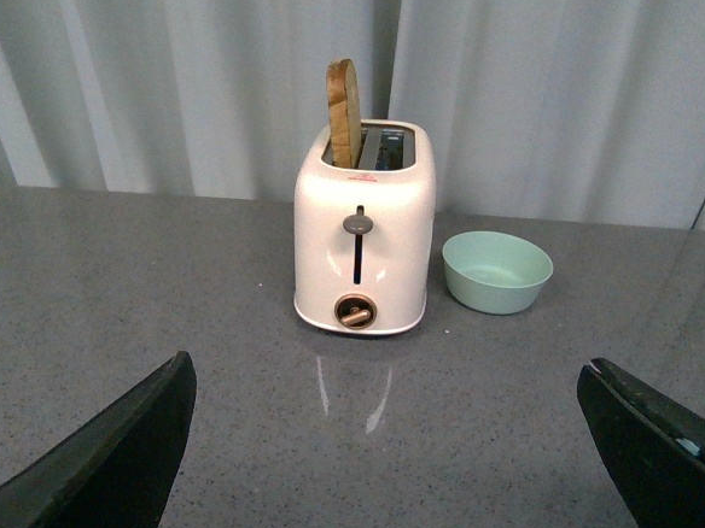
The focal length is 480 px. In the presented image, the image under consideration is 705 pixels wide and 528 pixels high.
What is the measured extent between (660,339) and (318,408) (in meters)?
0.361

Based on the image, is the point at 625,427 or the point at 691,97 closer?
the point at 625,427

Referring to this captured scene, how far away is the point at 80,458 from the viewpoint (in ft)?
0.220

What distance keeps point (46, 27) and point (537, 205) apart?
74.1 cm

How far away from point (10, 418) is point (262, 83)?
509 mm

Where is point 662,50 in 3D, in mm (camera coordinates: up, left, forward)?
(264, -381, 601)

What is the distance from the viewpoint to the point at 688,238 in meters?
0.702

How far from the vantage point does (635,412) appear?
8.3cm

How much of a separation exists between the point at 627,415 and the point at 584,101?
663 millimetres

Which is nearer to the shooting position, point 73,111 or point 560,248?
point 560,248

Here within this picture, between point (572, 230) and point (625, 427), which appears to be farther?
point (572, 230)

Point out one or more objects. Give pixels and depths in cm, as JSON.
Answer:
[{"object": "toaster", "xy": [363, 246], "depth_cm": 40.8}]

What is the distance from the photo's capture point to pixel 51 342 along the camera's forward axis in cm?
45.6

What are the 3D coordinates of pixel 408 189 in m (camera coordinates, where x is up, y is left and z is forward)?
(0.061, -0.046, 0.398)

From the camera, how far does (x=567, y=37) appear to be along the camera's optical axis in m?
0.602

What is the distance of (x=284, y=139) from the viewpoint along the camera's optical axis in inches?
27.91

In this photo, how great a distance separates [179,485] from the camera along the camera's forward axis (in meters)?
0.332

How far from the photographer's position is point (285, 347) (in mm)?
461
